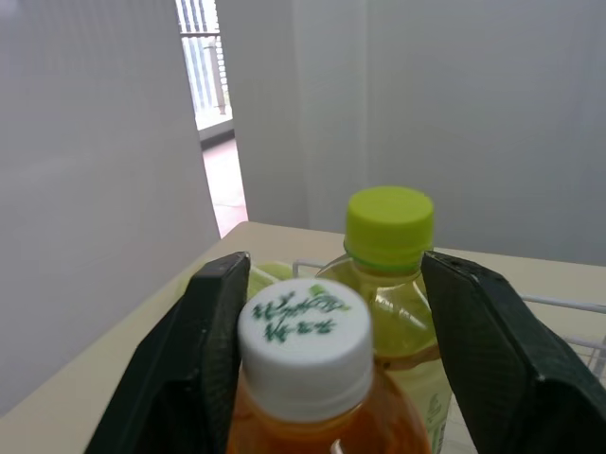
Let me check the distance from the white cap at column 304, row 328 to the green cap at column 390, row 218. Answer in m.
About 0.041 m apart.
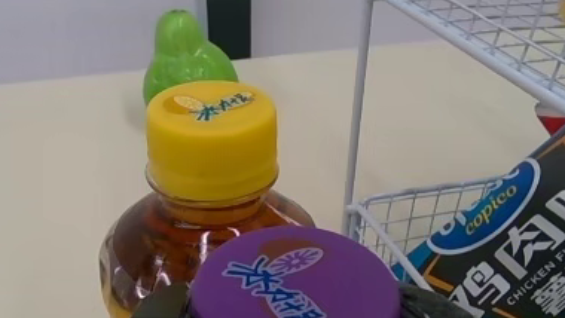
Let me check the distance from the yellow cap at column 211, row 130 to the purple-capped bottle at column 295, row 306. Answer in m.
About 0.055 m apart.
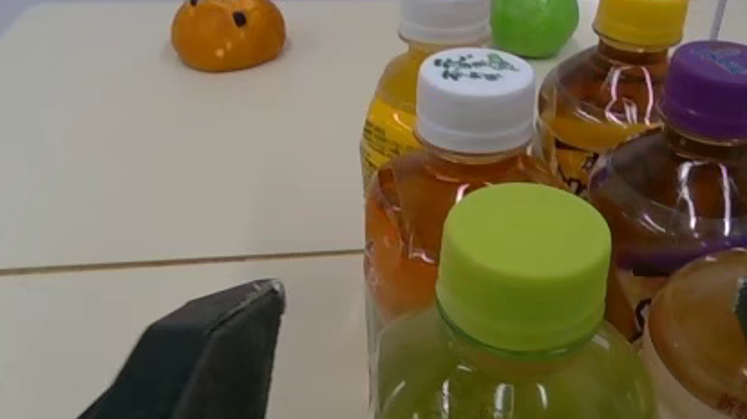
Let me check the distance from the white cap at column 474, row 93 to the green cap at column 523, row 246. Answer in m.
About 0.060 m apart.
